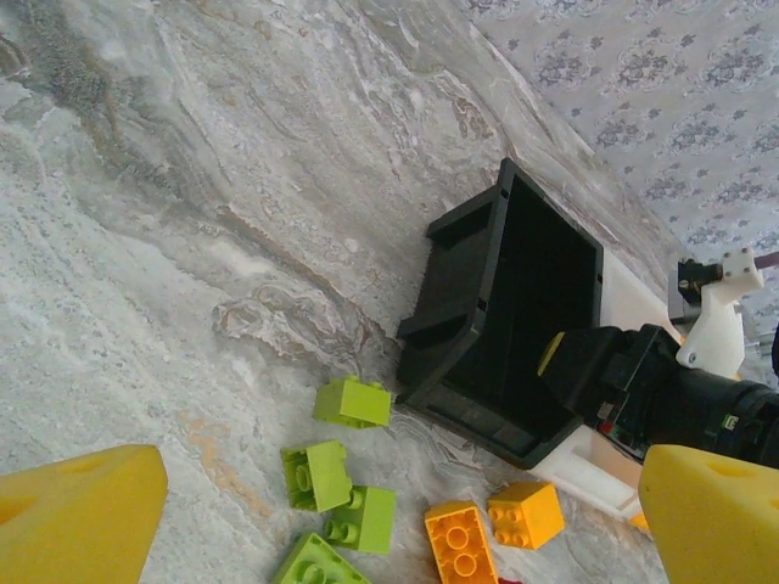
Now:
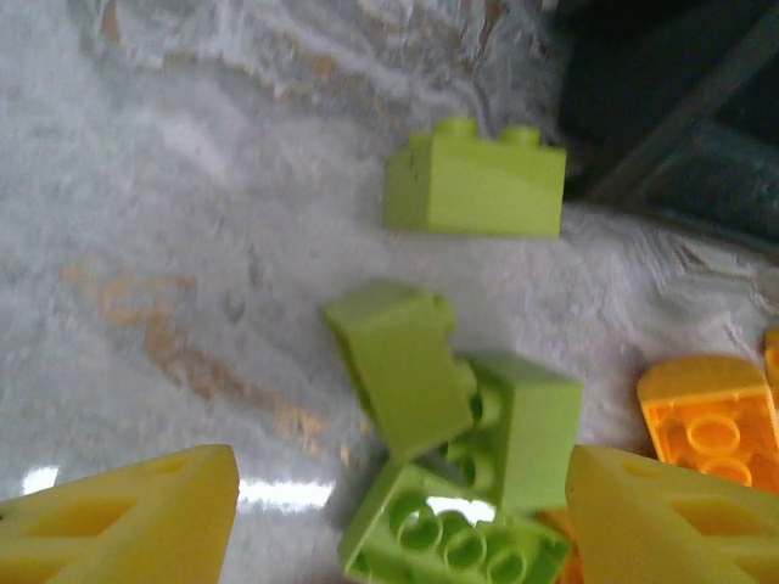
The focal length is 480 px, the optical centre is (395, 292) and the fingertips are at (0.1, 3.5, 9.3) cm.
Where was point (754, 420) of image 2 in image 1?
[474, 529]
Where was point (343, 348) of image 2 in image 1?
[291, 469]
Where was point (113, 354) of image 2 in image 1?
[187, 457]
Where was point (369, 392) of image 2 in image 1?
[300, 488]
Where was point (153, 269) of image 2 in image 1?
[214, 420]
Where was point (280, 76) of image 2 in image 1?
[282, 348]
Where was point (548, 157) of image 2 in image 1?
[384, 393]
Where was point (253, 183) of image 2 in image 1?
[263, 389]
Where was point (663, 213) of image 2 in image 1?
[435, 414]
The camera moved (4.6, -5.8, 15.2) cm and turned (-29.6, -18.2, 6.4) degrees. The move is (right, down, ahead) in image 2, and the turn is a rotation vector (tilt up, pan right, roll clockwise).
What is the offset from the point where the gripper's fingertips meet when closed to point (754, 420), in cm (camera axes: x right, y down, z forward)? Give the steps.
Same point in image 1: (474, 529)
Lens distortion: small
With the camera's turn undone = (474, 529) rotated by (29.6, 18.2, -6.4) degrees = (643, 254)
Disparity in y = 254 - 420 = -166 px
Pixels from centre = 254 - 292 = -38 px
Depth = (focal length * move down - pixels from centre * move ahead) / disparity = (480 * (-5.8) - (-38) * 15.2) / (-166) = (-2784 - (-577.6)) / (-166) = -2206.4 / (-166) = 13.3 cm
Right of the camera: about 10.1 cm
Down from the camera: about 3.6 cm
From the fingertips = (right, down, depth) - fingertips = (10.1, 3.6, 13.3) - (0.1, 3.5, 9.3) = (10.0, 0.1, 4.0) cm
Between the fingers? no
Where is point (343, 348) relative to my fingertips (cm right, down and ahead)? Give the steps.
Same point in image 1: (291, 469)
Lens distortion: small
With the camera's turn undone = (291, 469) rotated by (29.6, 18.2, -6.4) degrees = (455, 212)
Disparity in y = 212 - 348 = -136 px
Pixels from centre = 212 - 292 = -80 px
Depth = (focal length * move down - pixels from centre * move ahead) / disparity = (480 * (-5.8) - (-80) * 15.2) / (-136) = (-2784 - (-1216)) / (-136) = -1568 / (-136) = 11.5 cm
Right of the camera = (x - centre x) * depth / focal length = (343 - 395) * 11.5 / 480 = -1.2 cm
Down from the camera = (y - centre y) * depth / focal length = (348 - 292) * 11.5 / 480 = 1.3 cm
From the fingertips = (right, down, depth) - fingertips = (-1.2, 1.3, 11.5) - (0.1, 3.5, 9.3) = (-1.3, -2.2, 2.2) cm
Between the fingers? no
